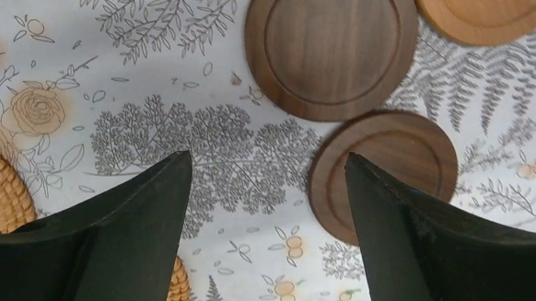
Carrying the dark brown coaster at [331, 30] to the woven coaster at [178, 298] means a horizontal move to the left in the frame.
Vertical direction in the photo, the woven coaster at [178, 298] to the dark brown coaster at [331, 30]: up.
